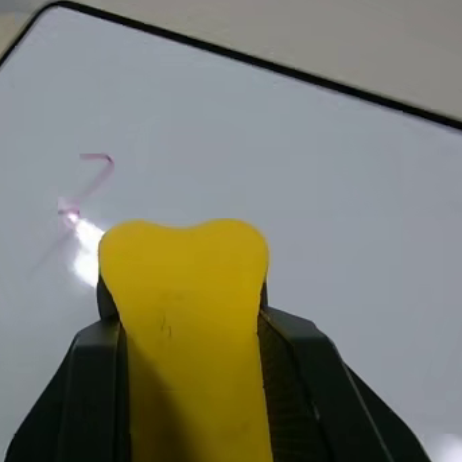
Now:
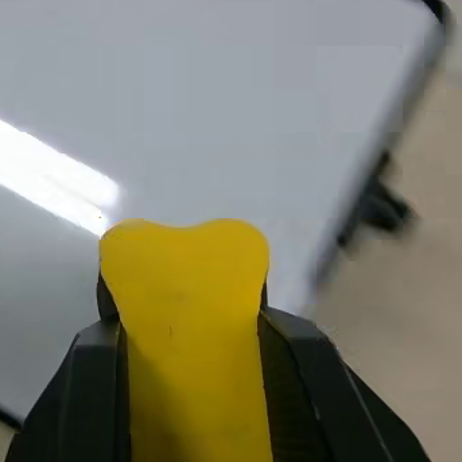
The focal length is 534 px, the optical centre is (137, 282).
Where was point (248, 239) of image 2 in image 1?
moved
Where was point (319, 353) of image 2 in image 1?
on the gripper
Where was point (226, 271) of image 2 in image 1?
moved
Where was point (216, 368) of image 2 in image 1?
moved
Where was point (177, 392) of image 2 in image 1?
moved
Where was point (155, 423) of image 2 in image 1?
moved
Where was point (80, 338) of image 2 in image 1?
on the gripper
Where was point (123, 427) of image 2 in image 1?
on the gripper
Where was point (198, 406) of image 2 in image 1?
moved
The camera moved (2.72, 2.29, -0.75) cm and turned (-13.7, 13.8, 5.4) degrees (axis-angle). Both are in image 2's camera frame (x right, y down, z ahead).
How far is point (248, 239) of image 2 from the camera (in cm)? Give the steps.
Match in image 1: it moved, so can't triangulate
Depth ≈ 10.7 cm
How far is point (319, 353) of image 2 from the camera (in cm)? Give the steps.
Match in image 1: it moves with the camera, so can't triangulate
Depth ≈ 7.7 cm
